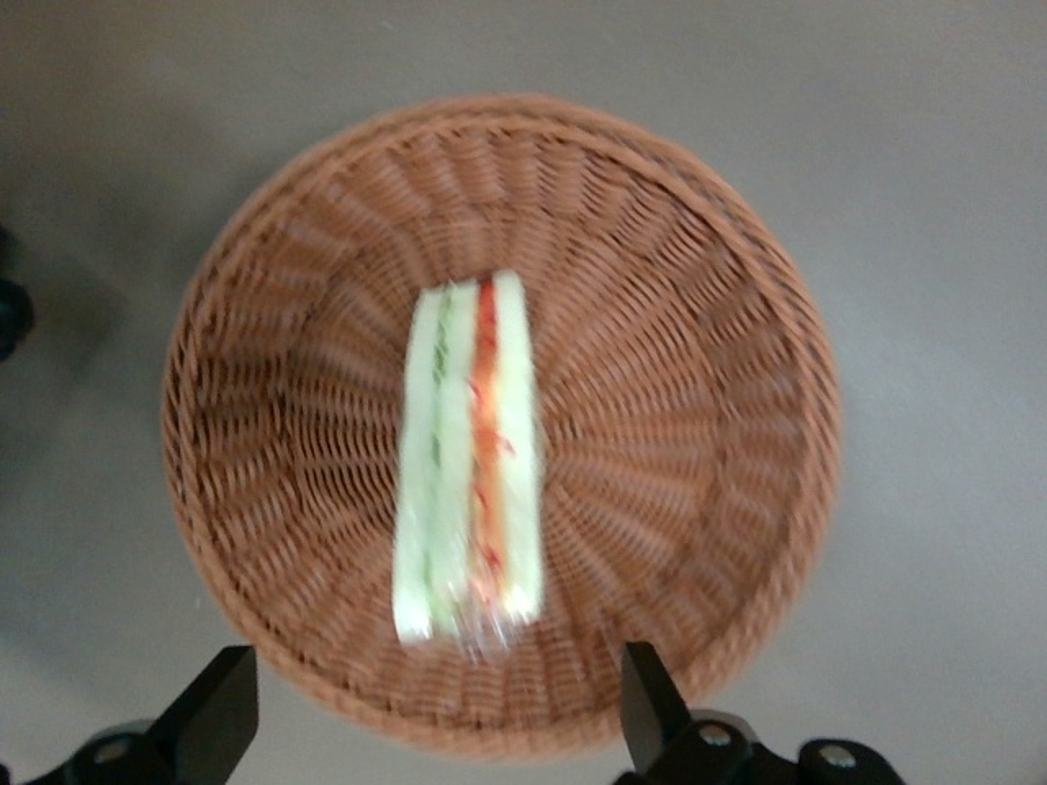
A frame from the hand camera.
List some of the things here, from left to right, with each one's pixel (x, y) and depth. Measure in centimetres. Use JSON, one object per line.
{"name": "wrapped sandwich", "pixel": [468, 569], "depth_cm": 21.1}
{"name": "brown wicker basket", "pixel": [686, 372], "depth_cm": 30.5}

